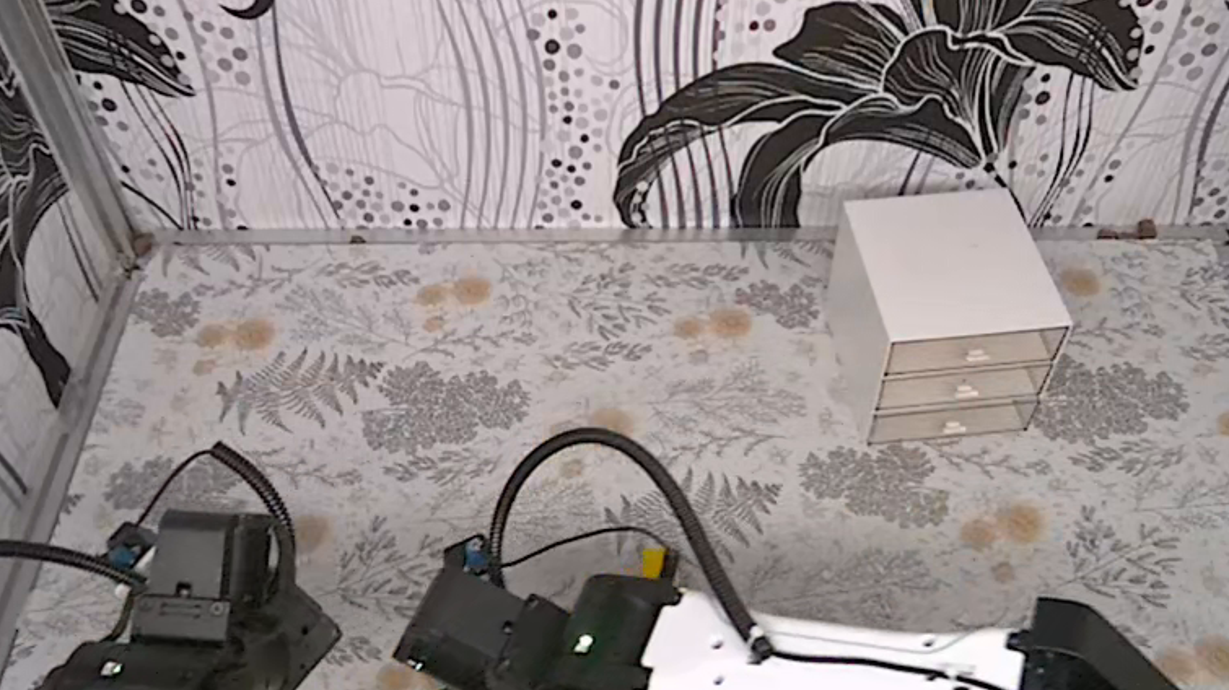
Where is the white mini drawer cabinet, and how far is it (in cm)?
(949, 319), 97.8 cm
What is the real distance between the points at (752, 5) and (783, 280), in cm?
27.6
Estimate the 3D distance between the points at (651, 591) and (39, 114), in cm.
82.5
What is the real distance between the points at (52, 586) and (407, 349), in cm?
36.8
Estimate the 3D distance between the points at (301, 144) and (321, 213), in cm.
9.7
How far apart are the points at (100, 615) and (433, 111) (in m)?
0.54
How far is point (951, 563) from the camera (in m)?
1.00
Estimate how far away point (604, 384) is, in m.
1.12
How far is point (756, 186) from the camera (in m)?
1.24
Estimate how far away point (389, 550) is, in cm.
100.7
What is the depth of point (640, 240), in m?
1.27
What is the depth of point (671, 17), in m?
1.09
